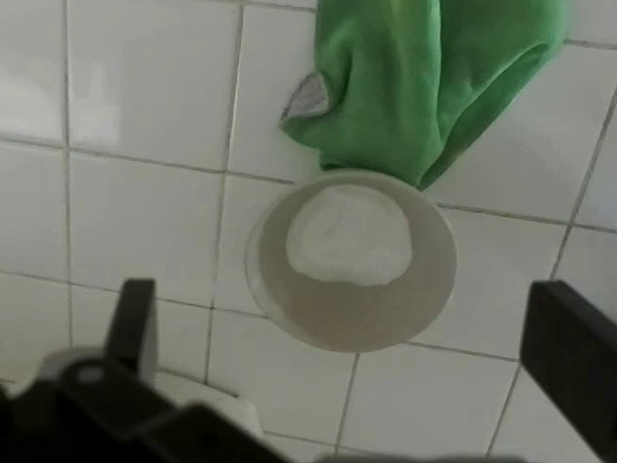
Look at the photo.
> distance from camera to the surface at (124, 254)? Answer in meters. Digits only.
0.501
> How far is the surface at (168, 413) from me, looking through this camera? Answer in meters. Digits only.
0.097
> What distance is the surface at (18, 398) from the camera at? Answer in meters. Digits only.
0.111
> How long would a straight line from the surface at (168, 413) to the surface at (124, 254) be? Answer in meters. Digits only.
0.420
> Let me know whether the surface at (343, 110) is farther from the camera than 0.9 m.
Nope
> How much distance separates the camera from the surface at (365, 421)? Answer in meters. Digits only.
0.551
